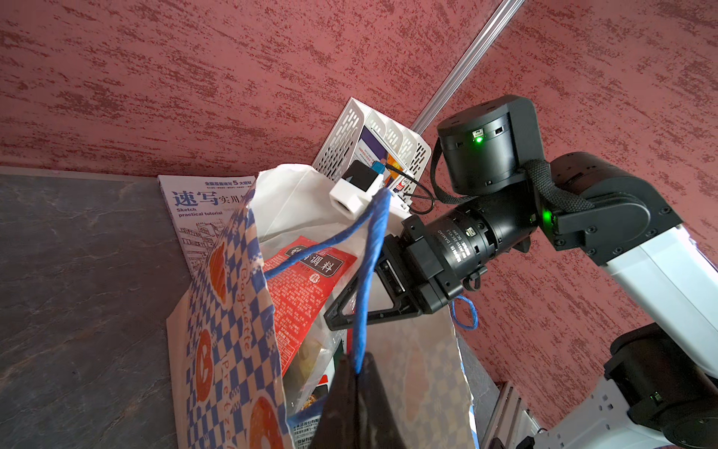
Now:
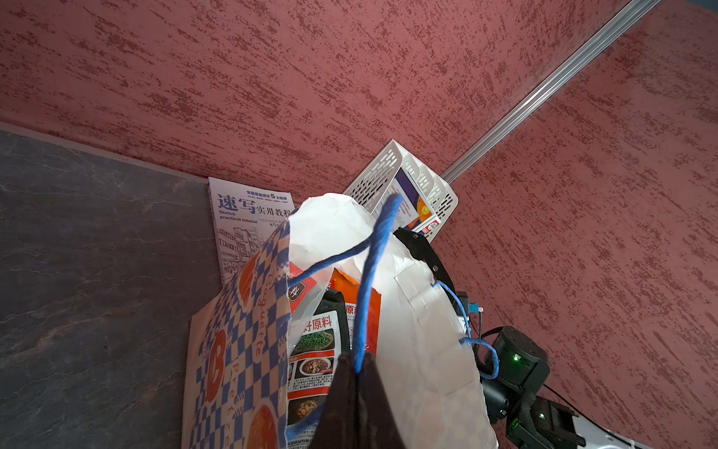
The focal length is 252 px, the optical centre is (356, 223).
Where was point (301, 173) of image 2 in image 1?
[261, 152]
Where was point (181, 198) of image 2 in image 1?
[130, 203]
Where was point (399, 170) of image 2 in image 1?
[363, 129]
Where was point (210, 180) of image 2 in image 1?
[160, 178]
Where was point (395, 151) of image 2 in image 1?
[356, 110]
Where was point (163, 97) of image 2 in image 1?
[76, 94]
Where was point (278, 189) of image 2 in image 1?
[241, 174]
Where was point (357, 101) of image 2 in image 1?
[302, 61]
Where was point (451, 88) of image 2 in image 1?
[403, 28]
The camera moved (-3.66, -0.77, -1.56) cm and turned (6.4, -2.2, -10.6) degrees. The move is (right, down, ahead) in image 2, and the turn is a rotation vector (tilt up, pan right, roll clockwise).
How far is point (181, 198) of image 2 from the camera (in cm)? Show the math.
Same point in image 1: (130, 203)
Lens distortion: small
With the camera's turn undone = (130, 203) rotated by (-6.4, 2.2, 10.6) degrees = (154, 193)
Parallax in x = 154 - 181 = -27 px
Pixels from centre = 154 - 356 = -202 px
Depth = (focal length * move right - pixels from centre * move ahead) / parallax = (252 * (-3.66) - (-202) * (-1.56)) / (-27) = (-922.32 - 315.12) / (-27) = -1237.44 / (-27) = 45.8 cm
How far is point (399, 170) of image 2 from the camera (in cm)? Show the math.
Same point in image 1: (363, 129)
Lens distortion: small
With the camera's turn undone = (363, 129) rotated by (-6.4, 2.2, 10.6) degrees = (386, 163)
Parallax in x = 386 - 399 = -13 px
Pixels from centre = 386 - 356 = 30 px
Depth = (focal length * move right - pixels from centre * move ahead) / parallax = (252 * (-3.66) - 30 * (-1.56)) / (-13) = (-922.32 - (-46.8)) / (-13) = -875.52 / (-13) = 67.3 cm
